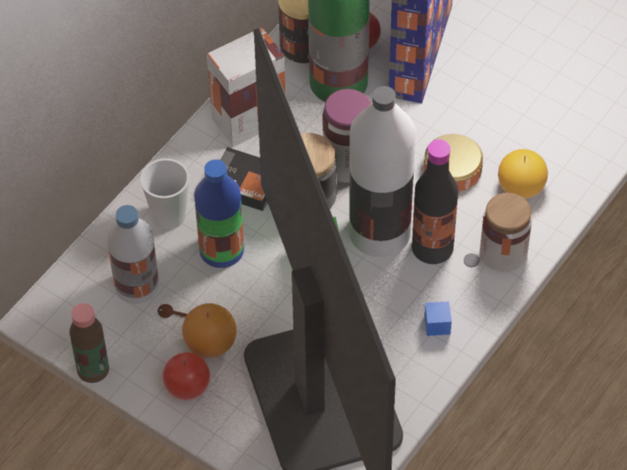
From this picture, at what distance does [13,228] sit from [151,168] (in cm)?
68.0

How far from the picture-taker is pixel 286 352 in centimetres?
285.0

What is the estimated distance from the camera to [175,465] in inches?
139.44

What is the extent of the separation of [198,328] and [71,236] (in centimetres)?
99.3

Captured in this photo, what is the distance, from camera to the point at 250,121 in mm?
3039

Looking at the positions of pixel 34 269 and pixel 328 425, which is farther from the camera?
pixel 34 269

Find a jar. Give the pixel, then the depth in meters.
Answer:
(505, 232), 2.853 meters

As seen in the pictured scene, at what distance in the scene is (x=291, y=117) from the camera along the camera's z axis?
2502 millimetres

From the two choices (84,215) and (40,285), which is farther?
(84,215)

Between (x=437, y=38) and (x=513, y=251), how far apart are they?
40.3 cm

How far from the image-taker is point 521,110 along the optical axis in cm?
309.8

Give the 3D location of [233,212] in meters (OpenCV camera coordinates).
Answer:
(-0.109, -0.030, 2.846)

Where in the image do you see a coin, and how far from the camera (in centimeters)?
(471,260), 294.3 centimeters

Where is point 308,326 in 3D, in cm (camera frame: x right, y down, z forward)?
(-0.6, 11.4, 261.2)

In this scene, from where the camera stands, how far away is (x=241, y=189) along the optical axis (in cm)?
298.7

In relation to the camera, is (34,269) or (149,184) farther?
(34,269)

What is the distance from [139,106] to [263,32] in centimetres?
77.9

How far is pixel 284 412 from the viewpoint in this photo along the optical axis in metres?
2.796

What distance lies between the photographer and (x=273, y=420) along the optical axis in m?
2.790
